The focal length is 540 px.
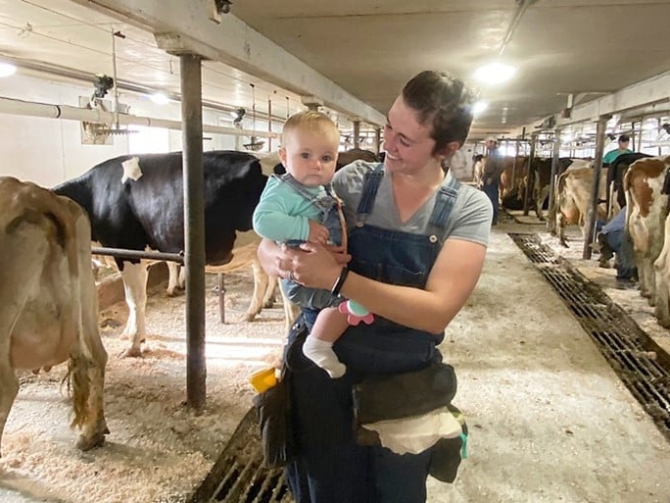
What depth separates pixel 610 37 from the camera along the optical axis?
3894 mm

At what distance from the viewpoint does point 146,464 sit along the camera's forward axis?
2.67 meters

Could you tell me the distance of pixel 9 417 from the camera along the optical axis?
3.11 metres

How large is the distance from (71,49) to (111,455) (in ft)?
12.2

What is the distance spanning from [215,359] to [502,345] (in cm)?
228

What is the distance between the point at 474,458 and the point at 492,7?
100 inches

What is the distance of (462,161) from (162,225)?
13.9 metres

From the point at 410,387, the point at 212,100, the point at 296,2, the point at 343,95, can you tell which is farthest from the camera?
the point at 212,100

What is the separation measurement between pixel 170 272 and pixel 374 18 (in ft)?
10.9

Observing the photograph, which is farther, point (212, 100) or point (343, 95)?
point (212, 100)

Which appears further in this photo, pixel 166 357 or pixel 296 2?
pixel 166 357

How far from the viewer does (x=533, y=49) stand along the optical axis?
444cm

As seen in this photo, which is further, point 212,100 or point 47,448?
point 212,100

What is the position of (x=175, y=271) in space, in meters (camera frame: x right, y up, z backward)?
(-1.64, -0.20, -5.57)

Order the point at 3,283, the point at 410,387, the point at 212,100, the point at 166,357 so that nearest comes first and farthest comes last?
the point at 410,387 < the point at 3,283 < the point at 166,357 < the point at 212,100

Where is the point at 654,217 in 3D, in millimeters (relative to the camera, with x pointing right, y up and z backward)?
(3359, 360, -5544)

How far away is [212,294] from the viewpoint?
5.92 meters

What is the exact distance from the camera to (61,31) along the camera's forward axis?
4078 millimetres

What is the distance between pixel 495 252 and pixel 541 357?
4.25 metres

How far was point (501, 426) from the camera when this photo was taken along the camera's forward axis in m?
3.07

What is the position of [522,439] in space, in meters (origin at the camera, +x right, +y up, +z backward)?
(1.03, -1.03, -2.92)

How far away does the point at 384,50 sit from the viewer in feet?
14.6

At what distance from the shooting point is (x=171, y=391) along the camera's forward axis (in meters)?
3.46
